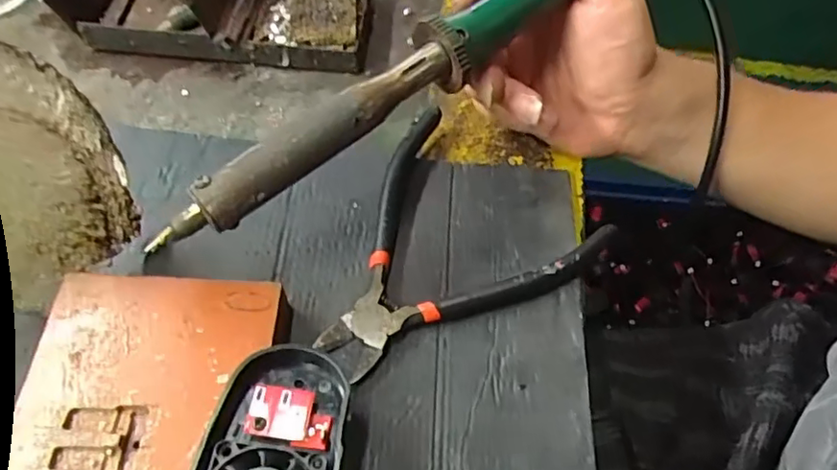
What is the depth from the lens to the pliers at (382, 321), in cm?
29.1
